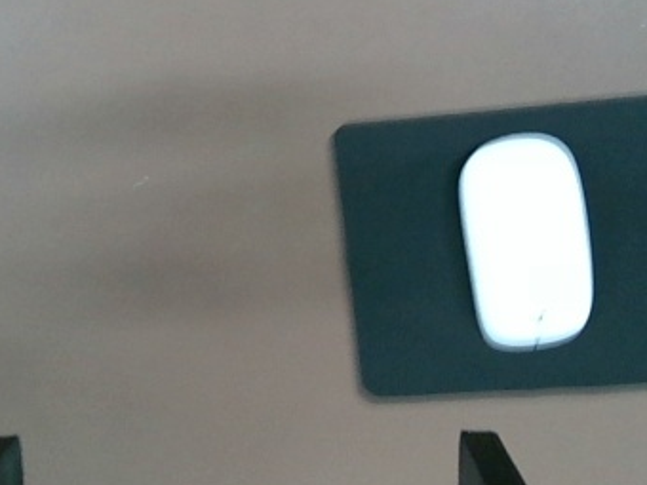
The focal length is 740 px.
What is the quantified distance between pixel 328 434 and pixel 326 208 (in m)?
0.14

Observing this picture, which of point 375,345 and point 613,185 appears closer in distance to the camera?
point 613,185

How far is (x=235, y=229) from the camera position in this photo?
1.323 ft

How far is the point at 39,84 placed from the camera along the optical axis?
0.38 meters

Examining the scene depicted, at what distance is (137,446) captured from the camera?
45.5cm

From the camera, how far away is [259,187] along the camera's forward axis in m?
0.39

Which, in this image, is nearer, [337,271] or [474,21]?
[474,21]

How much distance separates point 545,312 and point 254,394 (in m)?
0.17

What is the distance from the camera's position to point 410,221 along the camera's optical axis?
39.4cm

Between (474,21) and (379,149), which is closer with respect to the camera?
(474,21)

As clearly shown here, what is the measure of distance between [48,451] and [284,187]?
22.8 centimetres

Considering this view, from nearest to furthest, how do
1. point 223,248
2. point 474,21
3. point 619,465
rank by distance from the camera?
point 474,21
point 223,248
point 619,465

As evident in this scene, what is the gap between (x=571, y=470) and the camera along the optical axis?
17.23 inches

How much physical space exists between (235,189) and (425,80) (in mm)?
115

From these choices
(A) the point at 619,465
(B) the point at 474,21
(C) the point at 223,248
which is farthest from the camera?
(A) the point at 619,465

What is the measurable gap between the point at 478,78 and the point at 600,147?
0.07m

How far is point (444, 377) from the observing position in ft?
1.39

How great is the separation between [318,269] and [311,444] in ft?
0.36

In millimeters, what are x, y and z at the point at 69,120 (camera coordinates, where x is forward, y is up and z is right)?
(389, 66, -138)

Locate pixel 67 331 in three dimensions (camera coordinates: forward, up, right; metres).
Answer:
(0.433, -0.052, -0.150)

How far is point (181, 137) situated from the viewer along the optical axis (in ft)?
1.27

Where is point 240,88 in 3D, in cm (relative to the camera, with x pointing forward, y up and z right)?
(37.6, 8.0, -4.3)

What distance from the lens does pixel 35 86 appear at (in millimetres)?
384
